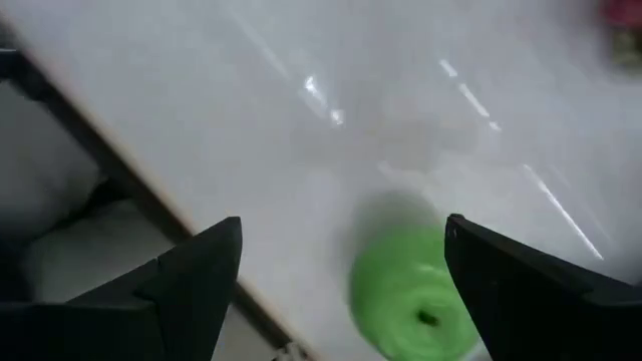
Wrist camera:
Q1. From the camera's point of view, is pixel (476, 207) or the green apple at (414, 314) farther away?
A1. pixel (476, 207)

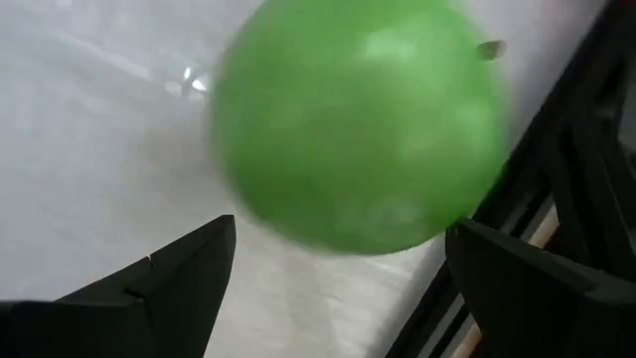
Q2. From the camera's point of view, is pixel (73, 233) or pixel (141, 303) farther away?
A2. pixel (73, 233)

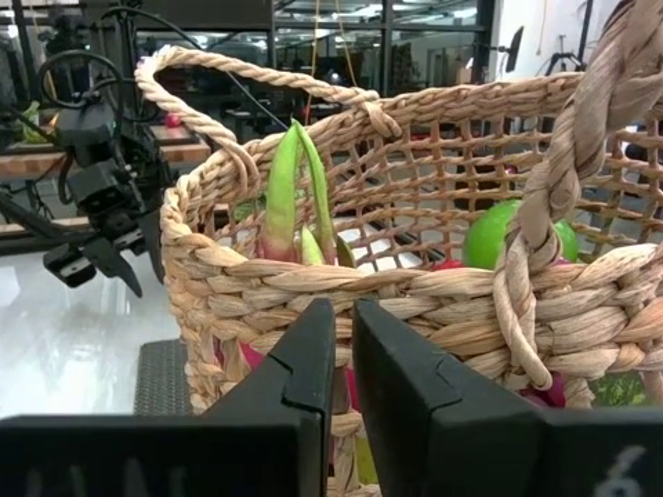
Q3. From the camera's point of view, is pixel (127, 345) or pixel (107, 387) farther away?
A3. pixel (127, 345)

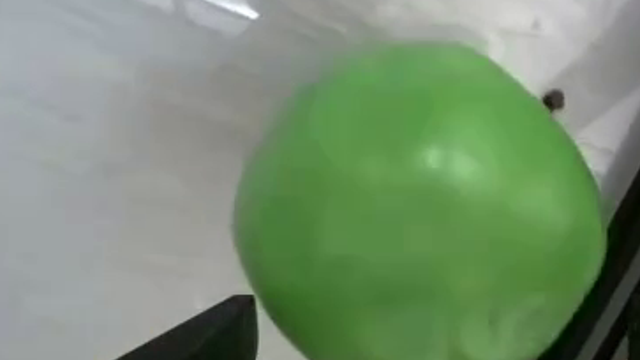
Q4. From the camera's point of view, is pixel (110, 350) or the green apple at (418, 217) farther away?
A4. pixel (110, 350)

